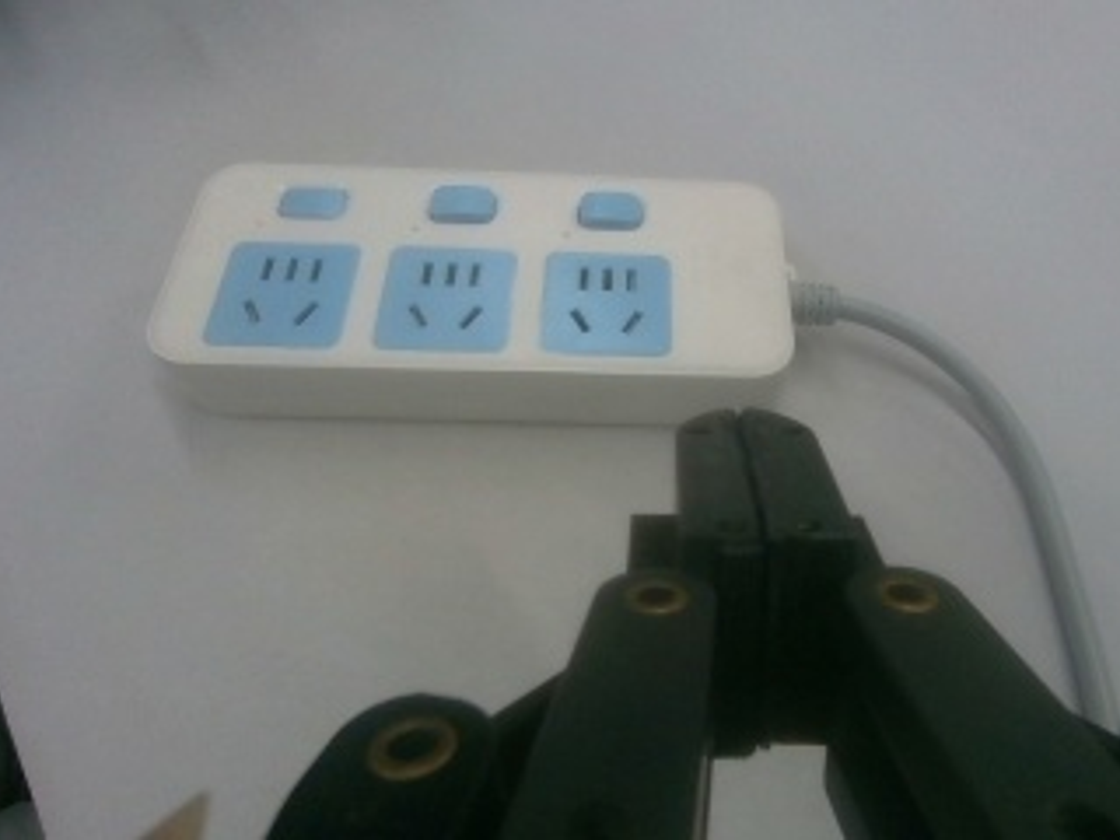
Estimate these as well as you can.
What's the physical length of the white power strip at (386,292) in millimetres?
It's about 165mm long.
